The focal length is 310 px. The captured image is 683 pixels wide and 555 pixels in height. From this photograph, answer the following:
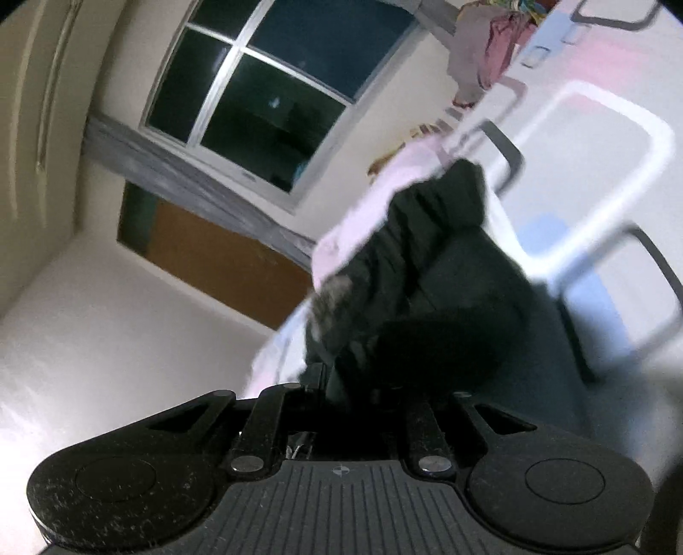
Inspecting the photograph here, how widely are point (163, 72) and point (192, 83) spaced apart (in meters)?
0.282

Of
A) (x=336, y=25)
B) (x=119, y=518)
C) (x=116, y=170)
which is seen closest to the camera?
(x=119, y=518)

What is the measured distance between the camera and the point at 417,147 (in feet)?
2.874

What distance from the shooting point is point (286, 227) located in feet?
7.600

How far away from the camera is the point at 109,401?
182.7 cm

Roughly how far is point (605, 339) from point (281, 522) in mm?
213

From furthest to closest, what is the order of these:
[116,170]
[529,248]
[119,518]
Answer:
[116,170] > [529,248] > [119,518]

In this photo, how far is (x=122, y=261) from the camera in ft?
8.348

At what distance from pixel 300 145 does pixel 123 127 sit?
1.484 metres

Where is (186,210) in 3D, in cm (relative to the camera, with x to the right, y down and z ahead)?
(-124.3, -71.4, 235.2)

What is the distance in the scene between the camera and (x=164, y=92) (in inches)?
69.58

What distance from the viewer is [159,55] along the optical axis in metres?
1.533

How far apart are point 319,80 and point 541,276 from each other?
2034 millimetres

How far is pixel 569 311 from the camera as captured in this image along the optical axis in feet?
0.623

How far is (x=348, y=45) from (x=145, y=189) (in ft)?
5.891

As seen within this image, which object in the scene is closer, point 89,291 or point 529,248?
point 529,248

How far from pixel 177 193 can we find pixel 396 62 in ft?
5.788

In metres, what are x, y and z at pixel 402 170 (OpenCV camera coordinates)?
(0.190, -0.375, 0.878)

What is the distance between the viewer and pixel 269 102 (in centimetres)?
183.4

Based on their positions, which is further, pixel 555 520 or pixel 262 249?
pixel 262 249

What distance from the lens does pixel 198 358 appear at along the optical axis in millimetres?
2492

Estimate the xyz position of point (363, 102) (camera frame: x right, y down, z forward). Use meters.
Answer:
(0.156, -1.218, 1.733)
